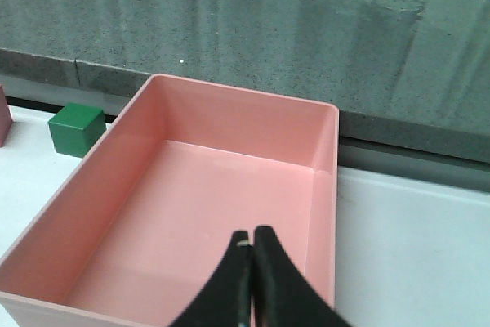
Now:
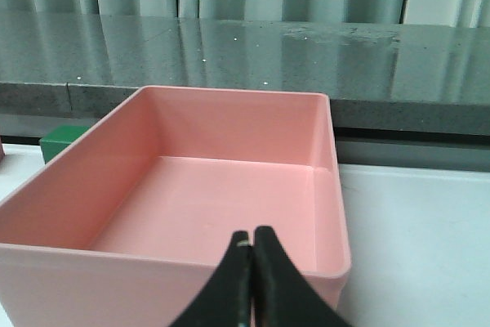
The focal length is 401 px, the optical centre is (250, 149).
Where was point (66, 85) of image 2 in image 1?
[74, 61]
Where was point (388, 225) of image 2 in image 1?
[375, 248]
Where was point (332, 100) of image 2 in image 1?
[342, 111]
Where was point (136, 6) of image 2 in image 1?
out of view
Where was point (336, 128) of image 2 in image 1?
[343, 137]
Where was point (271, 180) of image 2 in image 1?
[272, 183]
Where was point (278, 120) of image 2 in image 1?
[285, 124]
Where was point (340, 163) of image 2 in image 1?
[340, 165]
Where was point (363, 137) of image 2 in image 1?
[367, 146]
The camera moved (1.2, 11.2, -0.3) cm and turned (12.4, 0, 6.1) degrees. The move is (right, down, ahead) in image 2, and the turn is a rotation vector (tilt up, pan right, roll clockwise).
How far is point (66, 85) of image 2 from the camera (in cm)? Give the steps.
Match in image 1: (74, 61)
Lens distortion: small
Without the rotation = (74, 61) rotated by (-12.4, 0, -6.1) degrees = (74, 168)
Shift in y = 168 - 85 = 83 px
Pixels from centre = 168 - 149 = 19 px
Depth = (focal length · move down - pixels from centre · move ahead) / shift = (401 · 11.2 - 19 · (-0.3)) / 83 = (4491.2 - (-5.7)) / 83 = 4496.9 / 83 = 54.2 cm
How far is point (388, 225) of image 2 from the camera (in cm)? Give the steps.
Match in image 1: (375, 248)
Lens distortion: small
Without the rotation = (375, 248) rotated by (-12.4, 0, -6.1) degrees = (400, 331)
Shift in y = 331 - 225 = 106 px
Pixels from centre = 331 - 149 = 182 px
Depth = (focal length · move down - pixels from centre · move ahead) / shift = (401 · 11.2 - 182 · (-0.3)) / 106 = (4491.2 - (-54.6)) / 106 = 4545.8 / 106 = 42.9 cm
